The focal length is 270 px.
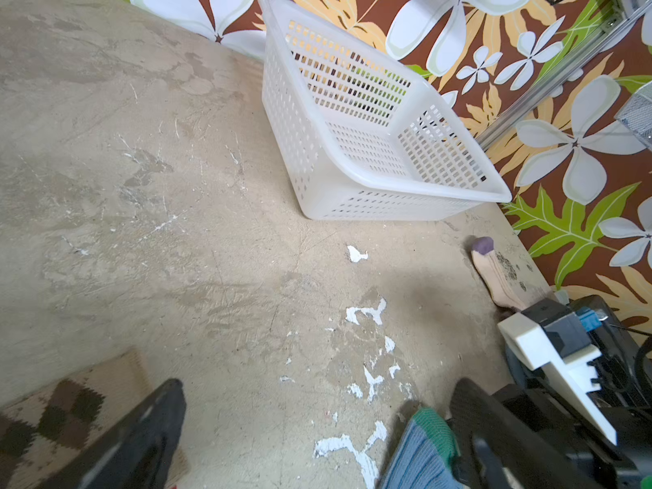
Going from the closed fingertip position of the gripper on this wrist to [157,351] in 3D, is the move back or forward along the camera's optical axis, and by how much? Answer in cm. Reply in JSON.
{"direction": "forward", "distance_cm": 8.0}

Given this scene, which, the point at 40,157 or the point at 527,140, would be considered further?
the point at 527,140

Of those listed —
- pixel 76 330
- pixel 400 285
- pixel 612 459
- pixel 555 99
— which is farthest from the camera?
pixel 555 99

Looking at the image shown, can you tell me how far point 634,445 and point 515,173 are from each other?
2.264 ft

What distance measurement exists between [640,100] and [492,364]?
0.497 meters

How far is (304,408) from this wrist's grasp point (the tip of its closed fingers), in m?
0.130

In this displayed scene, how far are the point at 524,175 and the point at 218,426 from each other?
0.857 meters

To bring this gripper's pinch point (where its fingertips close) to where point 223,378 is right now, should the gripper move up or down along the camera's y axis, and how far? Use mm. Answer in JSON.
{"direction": "down", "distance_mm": 37}

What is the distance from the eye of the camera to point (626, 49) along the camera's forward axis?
22.88 inches

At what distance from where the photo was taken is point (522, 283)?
540 millimetres

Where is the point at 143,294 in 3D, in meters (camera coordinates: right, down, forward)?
(-0.125, 0.032, 0.186)

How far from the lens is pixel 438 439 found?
23.4cm

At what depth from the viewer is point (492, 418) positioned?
0.077 meters

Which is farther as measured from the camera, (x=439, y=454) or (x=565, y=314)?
(x=439, y=454)

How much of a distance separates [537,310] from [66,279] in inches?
13.16

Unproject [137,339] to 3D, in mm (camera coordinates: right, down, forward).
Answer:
(-120, 56, 173)

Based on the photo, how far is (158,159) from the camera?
0.244 meters

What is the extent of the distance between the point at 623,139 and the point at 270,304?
2.614 feet

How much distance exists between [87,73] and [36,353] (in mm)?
237

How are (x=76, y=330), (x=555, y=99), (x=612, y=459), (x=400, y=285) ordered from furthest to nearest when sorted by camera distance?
(x=555, y=99)
(x=400, y=285)
(x=612, y=459)
(x=76, y=330)

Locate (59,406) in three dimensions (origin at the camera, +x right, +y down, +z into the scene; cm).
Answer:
(-13.4, 7.6, 13.7)

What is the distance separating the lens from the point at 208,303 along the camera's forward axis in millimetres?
207

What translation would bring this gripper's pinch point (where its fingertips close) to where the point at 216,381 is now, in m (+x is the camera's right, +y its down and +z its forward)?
(-0.072, 0.037, 0.089)

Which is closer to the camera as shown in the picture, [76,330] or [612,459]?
[76,330]

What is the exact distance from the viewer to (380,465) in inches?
8.51

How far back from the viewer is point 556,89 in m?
0.679

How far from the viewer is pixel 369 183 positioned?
8.24 inches
